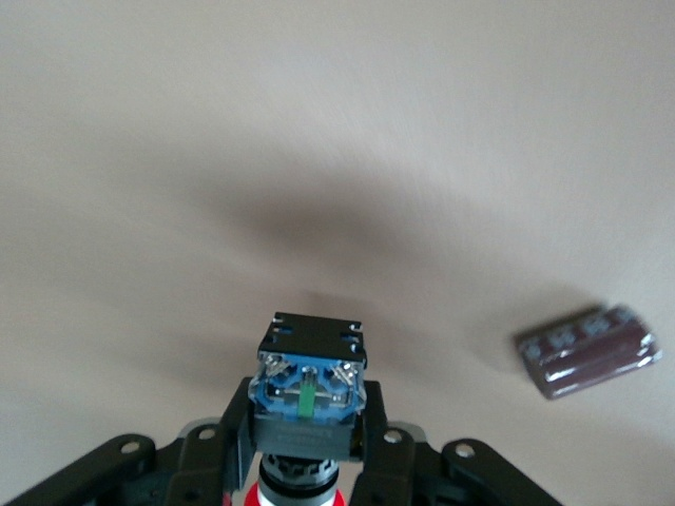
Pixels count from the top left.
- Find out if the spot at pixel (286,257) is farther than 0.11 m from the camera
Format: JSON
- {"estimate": true}
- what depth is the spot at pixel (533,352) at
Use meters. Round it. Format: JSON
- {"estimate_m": 0.20}
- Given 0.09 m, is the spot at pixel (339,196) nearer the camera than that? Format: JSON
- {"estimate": false}
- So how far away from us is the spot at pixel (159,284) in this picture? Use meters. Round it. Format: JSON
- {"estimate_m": 0.21}
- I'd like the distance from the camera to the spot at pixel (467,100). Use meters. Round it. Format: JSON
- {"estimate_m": 0.19}
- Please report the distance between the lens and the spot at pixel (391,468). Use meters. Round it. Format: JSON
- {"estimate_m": 0.10}
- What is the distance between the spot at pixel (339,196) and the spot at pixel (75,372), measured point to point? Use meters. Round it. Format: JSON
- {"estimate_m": 0.17}
